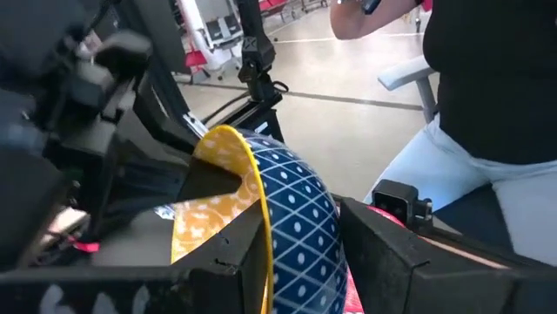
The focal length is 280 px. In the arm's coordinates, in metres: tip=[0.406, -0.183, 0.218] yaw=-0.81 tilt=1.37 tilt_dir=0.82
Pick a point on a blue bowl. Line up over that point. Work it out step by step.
Blue bowl: pixel (300, 222)
Spot straight below the gripper: (307, 209)
Gap right in the picture ≈ -0.001 m
Gap up in the picture ≈ -0.017 m
Picture right, in the arm's axes = (cos(yaw), sin(yaw)) = (cos(-0.81), sin(-0.81)) = (0.689, -0.724)
Picture up, in the arm's axes = (-sin(yaw), cos(yaw)) = (0.724, 0.689)
Move = gap right · picture right + gap up · picture up = -0.001 · (0.689, -0.724) + (-0.017) · (0.724, 0.689) = (-0.013, -0.011) m
Target = tip + move = (0.406, -0.183) + (-0.013, -0.011) = (0.393, -0.194) m
Length of the move = √((-0.013)² + (-0.011)²) = 0.017 m
Lined up before the move (within 0.02 m)? 0.017 < 0.02, so yes
